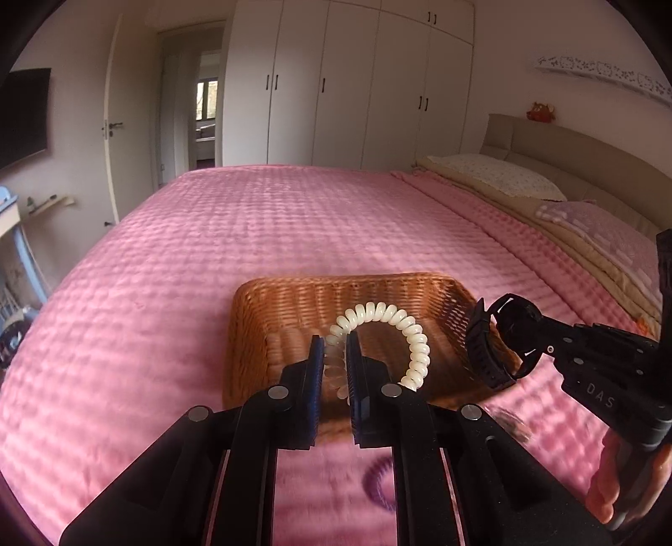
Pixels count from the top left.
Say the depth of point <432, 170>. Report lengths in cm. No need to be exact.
It's about 130 cm away.
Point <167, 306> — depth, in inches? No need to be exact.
Around 12 in.
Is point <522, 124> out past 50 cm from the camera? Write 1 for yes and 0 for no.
1
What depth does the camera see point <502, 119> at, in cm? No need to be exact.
126 cm, roughly.
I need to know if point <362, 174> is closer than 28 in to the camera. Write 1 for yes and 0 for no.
0
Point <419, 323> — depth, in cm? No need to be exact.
Its depth is about 34 cm.
